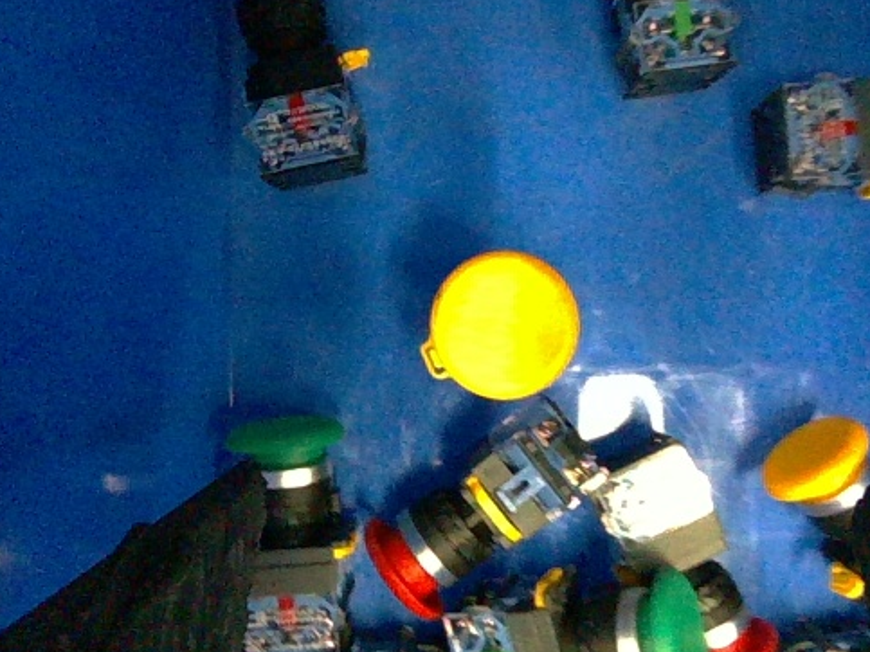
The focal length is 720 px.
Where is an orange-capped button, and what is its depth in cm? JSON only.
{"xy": [816, 461], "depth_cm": 22.9}
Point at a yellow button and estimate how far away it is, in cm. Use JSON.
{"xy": [505, 326], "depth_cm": 18.1}
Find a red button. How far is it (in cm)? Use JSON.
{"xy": [456, 534], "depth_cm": 22.1}
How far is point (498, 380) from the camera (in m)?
0.182
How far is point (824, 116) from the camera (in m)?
0.227
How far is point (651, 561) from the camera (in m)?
0.226
